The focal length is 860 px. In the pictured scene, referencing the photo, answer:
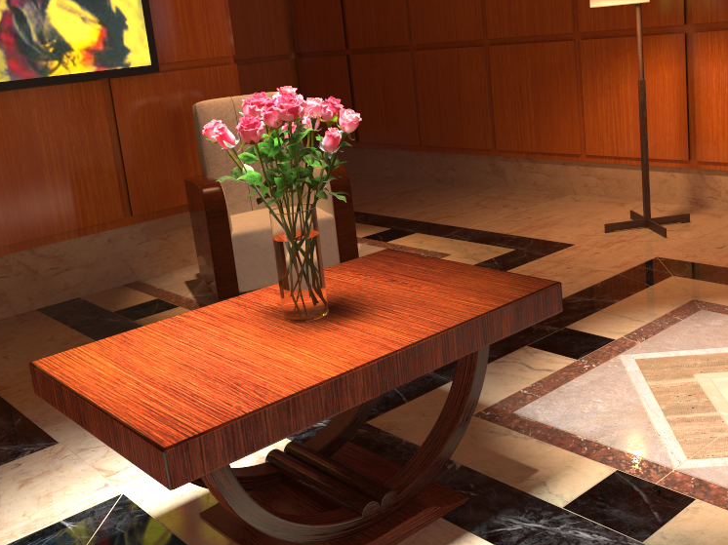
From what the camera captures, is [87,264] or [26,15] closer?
[26,15]

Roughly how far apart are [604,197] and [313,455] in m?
3.78

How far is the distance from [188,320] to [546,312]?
953 mm

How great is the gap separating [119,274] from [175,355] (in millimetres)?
2881

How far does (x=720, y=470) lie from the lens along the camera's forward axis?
2324 millimetres

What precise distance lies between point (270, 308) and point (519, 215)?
3.31 metres

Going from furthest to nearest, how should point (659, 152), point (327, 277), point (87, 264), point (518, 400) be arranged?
point (659, 152) → point (87, 264) → point (518, 400) → point (327, 277)

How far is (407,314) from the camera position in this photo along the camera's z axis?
2200 millimetres

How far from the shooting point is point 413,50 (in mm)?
6660

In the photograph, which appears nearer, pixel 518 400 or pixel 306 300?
pixel 306 300

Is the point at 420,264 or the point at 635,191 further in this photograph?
the point at 635,191

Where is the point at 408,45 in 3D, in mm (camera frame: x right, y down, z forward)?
(348, -1788, 6690)

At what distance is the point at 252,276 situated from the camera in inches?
168

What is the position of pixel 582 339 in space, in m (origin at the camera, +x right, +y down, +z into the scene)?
(0.84, 0.26, 3.32)

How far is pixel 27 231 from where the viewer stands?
446 centimetres

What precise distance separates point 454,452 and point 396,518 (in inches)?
16.8

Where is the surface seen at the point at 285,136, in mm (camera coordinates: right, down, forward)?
(-205, -353, 2246)

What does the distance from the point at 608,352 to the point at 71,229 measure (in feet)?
9.38

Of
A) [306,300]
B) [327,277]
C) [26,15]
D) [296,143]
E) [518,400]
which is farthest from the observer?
[26,15]

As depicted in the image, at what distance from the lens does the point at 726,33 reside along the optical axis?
4.65m

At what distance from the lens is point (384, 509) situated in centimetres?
221

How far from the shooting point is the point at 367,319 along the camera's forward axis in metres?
2.20

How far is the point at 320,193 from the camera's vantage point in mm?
2112
